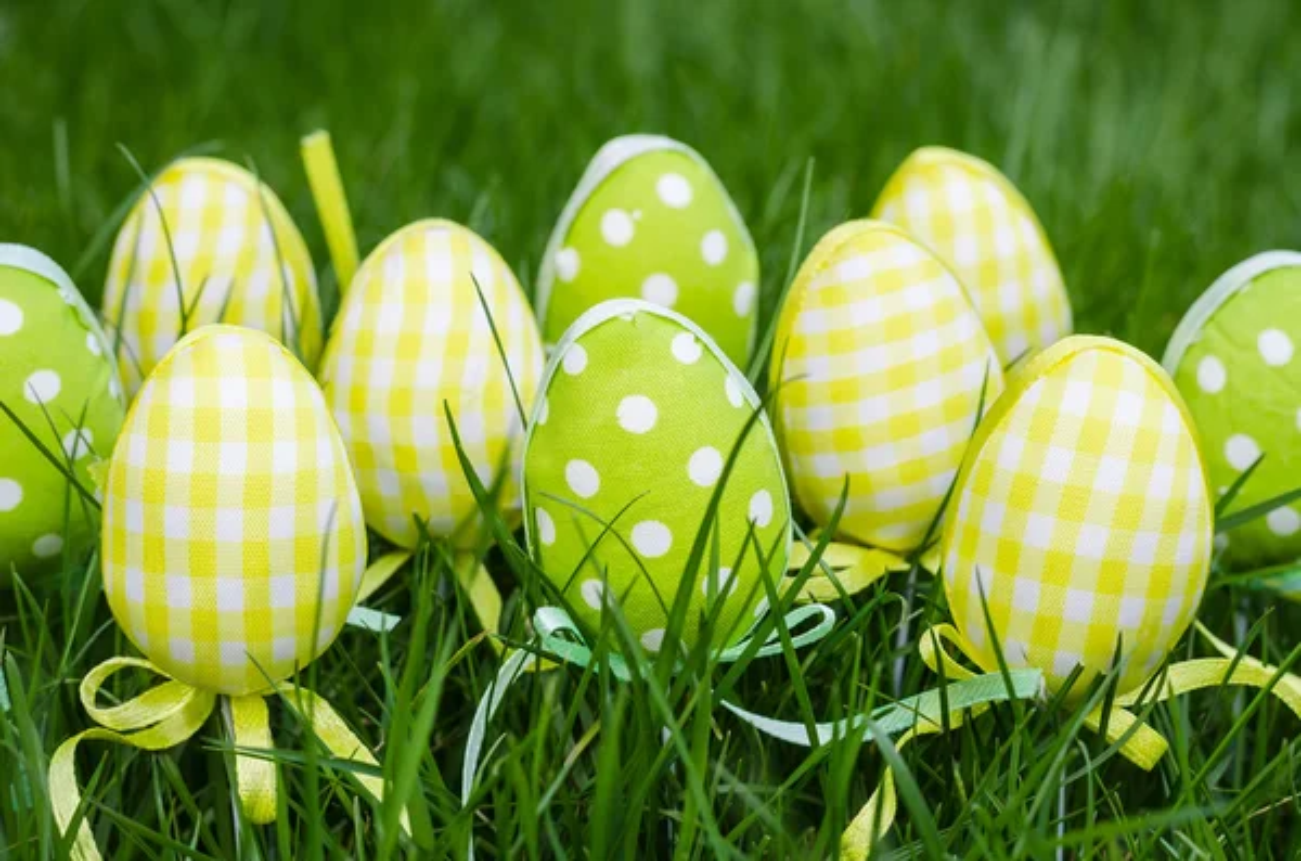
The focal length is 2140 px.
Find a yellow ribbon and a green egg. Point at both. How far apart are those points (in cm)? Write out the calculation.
Yellow ribbon: at (330, 207), depth ≈ 45.1 cm
Green egg: at (653, 478), depth ≈ 35.3 cm
Offset across the image ≈ 8.8 cm
Depth offset = 45.1 - 35.3 = 9.8 cm
Total distance = √(offset across the image² + depth offset²) = √(8.8² + 9.8²) = 13.2 cm
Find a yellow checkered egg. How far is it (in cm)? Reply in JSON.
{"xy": [233, 517], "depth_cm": 34.1}
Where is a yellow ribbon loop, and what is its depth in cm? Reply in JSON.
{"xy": [176, 727], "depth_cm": 35.3}
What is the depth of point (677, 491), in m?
0.353
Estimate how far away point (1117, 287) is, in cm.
53.4
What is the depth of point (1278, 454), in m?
0.394
